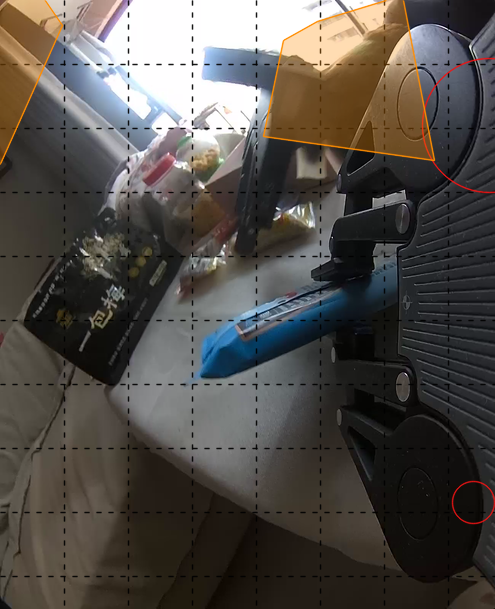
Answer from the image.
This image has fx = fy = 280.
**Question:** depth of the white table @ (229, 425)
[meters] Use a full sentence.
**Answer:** From the lens, the white table @ (229, 425) is about 0.197 m away.

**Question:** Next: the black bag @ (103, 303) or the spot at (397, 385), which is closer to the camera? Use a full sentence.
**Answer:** Looking at the black bag @ (103, 303) and the spot at (397, 385), what sits nearer the lens is the spot at (397, 385).

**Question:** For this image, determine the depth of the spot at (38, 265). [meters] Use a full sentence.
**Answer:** The camera sees the spot at (38, 265) at a depth of 0.926 m.

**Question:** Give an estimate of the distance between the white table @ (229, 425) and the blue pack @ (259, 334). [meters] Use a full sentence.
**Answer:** The blue pack @ (259, 334) lies at a distance from the white table @ (229, 425) of about 0.126 m.

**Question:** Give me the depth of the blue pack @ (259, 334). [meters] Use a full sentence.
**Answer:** The estimated depth of the blue pack @ (259, 334) from the camera is 0.101 m.

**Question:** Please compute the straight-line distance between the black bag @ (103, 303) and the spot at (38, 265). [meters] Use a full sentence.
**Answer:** The real-world distance between the black bag @ (103, 303) and the spot at (38, 265) is approximately 0.880 m.

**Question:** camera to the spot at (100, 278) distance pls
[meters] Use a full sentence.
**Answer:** The distance between the lens and the spot at (100, 278) is 0.376 m.

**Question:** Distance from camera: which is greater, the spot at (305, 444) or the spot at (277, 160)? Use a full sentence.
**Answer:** Measured from the camera, the farther of the spot at (305, 444) and the spot at (277, 160) is the spot at (277, 160).

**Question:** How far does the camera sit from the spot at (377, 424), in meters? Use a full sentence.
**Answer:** The distance between the lens and the spot at (377, 424) is 0.070 m.

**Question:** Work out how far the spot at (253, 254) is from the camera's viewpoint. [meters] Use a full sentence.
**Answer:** As far as I can tell, the spot at (253, 254) is 0.328 m from the camera.

